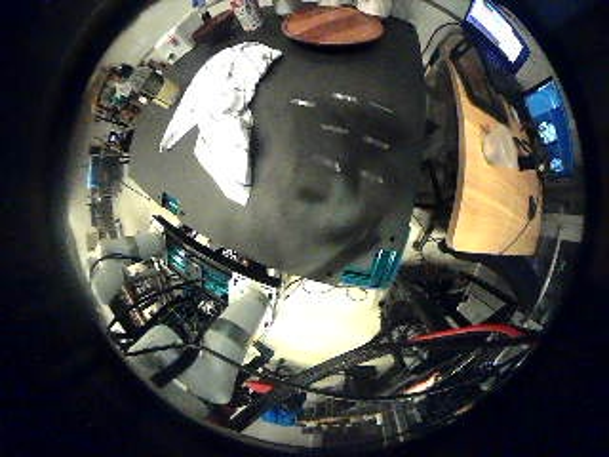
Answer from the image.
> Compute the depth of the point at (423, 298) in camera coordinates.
25.1in from the camera.
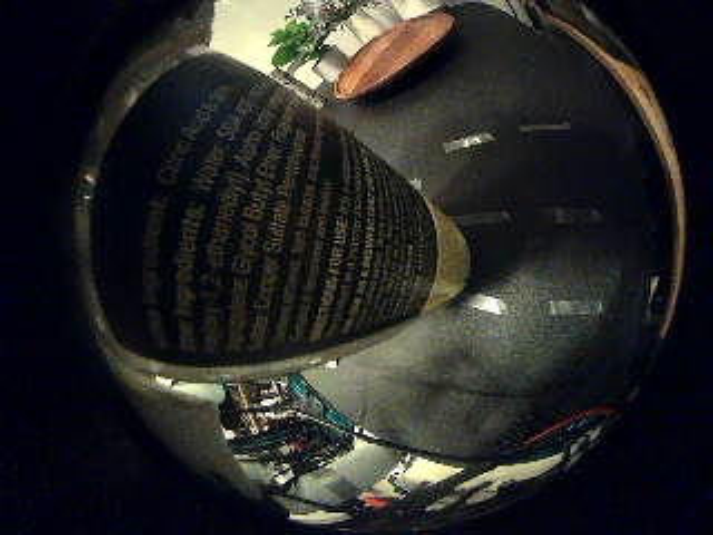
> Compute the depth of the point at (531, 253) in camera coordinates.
3.6in from the camera.
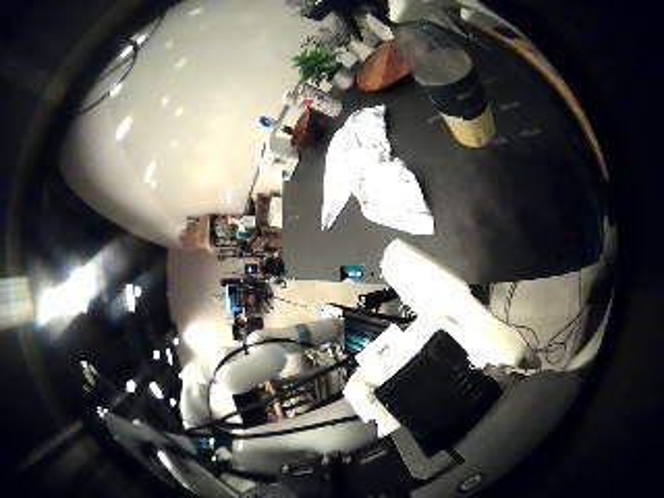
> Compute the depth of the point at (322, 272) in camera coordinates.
21.6in from the camera.
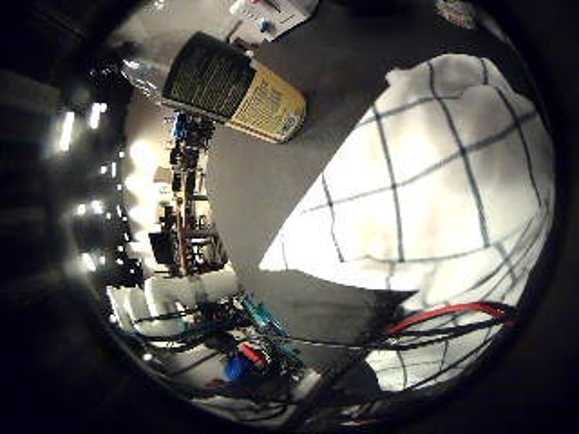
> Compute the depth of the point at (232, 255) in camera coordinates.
10.0in from the camera.
